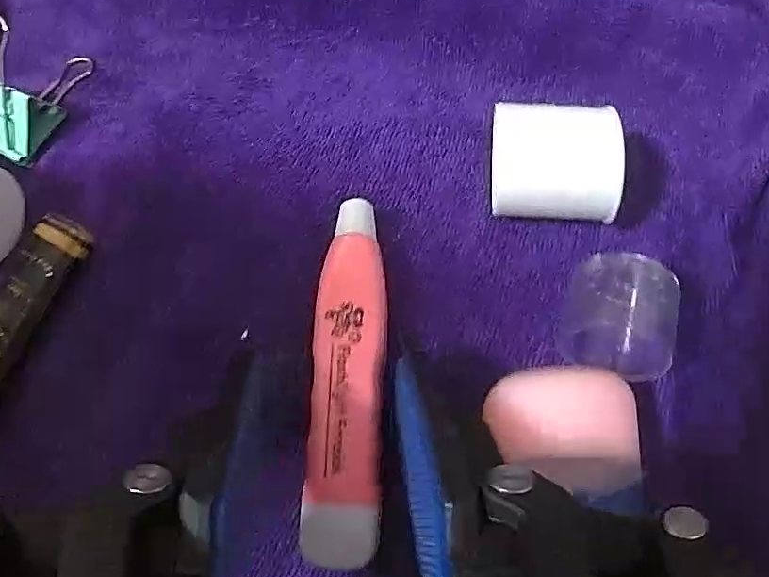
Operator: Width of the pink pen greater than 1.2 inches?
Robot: no
